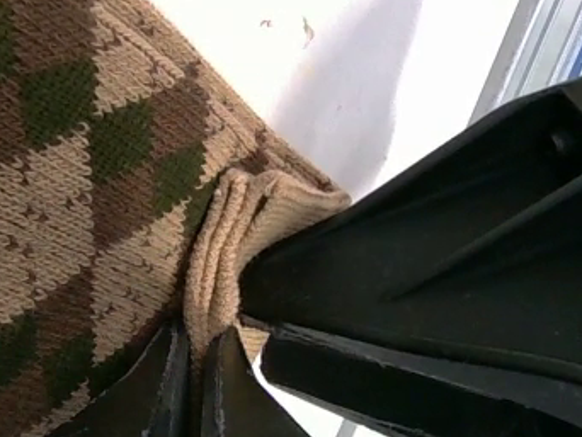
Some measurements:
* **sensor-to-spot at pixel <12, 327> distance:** 10.1 cm
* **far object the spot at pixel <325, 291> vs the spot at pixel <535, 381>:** The spot at pixel <325, 291>
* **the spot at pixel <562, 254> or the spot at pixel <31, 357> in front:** The spot at pixel <31, 357>
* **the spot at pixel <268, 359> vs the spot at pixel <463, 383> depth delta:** 4.8 cm
